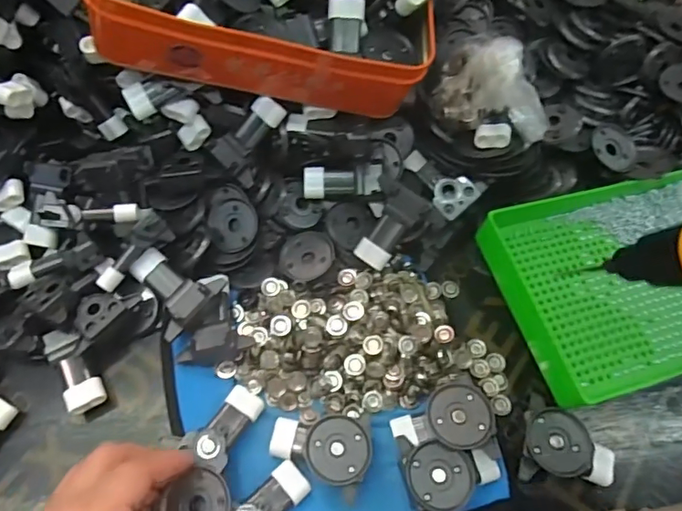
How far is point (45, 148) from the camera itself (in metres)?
0.402

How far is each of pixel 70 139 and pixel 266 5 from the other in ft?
0.636

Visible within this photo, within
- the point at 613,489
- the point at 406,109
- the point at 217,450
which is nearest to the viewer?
the point at 217,450

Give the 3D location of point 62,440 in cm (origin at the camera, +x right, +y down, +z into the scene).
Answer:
(-19.3, 12.8, 34.3)

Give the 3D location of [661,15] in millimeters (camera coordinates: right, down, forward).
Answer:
(300, -226, 504)

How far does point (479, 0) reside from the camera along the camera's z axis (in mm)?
443

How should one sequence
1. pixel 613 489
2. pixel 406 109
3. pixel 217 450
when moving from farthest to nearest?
pixel 406 109 > pixel 613 489 > pixel 217 450

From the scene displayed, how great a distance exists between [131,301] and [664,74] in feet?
1.612

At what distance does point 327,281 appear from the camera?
40.7 cm

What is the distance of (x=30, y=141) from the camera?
1.294ft

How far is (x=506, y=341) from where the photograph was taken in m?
0.408

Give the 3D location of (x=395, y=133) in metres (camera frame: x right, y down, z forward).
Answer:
(0.045, -0.101, 0.428)

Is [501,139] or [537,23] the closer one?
[501,139]

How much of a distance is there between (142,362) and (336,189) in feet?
0.652

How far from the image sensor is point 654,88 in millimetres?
462

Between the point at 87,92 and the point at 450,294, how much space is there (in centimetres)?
32.7

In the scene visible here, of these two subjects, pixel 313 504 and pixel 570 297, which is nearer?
pixel 313 504

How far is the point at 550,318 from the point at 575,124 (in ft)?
0.532

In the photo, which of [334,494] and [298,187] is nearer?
[334,494]

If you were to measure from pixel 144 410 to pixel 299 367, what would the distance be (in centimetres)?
11.5

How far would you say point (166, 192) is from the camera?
0.395m

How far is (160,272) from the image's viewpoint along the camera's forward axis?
1.240 ft

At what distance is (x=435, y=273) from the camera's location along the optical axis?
428 mm
